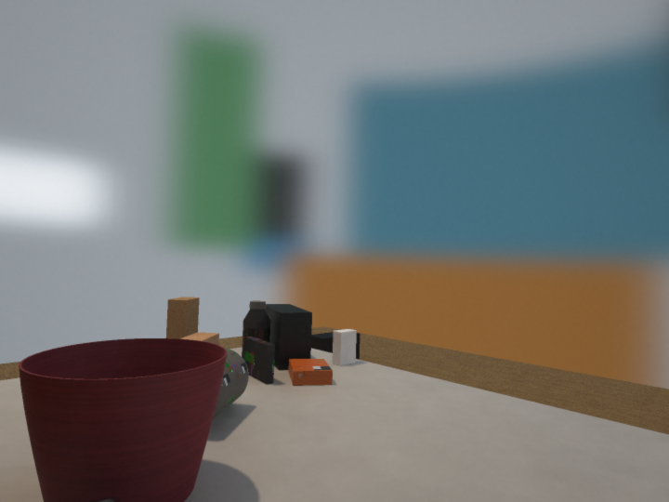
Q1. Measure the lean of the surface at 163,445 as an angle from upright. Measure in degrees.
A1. 12

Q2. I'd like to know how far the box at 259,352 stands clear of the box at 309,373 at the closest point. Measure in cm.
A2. 3

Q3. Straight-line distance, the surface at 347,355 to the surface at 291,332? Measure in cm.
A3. 13

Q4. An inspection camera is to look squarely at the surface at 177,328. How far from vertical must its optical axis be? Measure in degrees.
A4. 90

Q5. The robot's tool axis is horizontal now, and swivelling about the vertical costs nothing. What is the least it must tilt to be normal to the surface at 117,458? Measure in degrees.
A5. 12

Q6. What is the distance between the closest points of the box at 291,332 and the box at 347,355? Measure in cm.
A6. 5

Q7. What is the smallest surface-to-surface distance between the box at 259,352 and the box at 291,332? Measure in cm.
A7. 5

